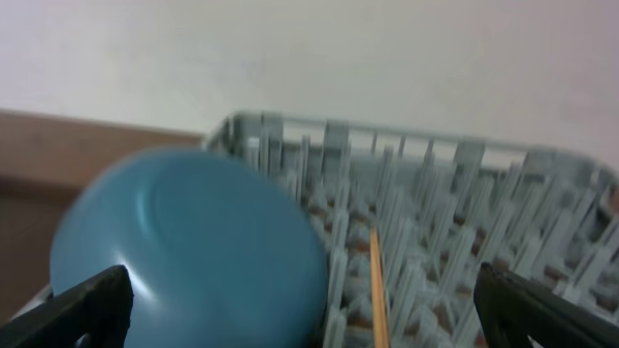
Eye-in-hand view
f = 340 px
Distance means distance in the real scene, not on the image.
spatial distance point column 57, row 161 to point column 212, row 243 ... 444 millimeters.
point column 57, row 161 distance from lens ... 501 millimeters.
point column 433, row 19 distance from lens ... 514 millimeters.
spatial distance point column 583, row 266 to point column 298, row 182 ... 343 millimeters.
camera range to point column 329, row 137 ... 483 millimeters.
